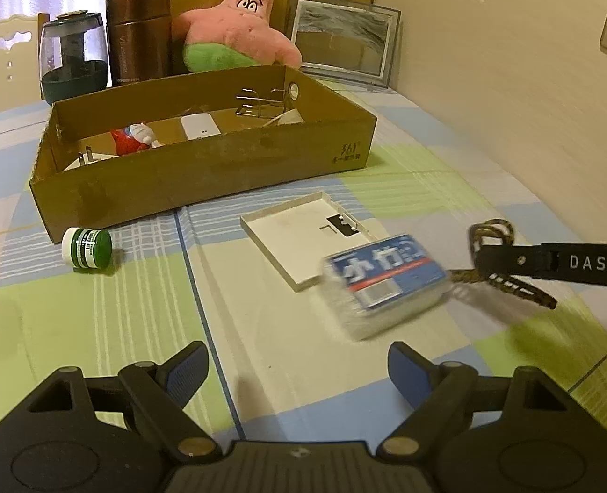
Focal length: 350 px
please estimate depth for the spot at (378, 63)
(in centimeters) About 60.4 cm
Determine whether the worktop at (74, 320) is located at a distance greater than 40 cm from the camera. Nope
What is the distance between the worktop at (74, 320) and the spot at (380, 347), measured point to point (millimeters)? About 210 mm
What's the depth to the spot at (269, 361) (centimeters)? About 20.2 cm
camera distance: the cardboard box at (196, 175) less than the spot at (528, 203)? Yep
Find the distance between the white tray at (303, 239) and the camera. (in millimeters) About 286 mm
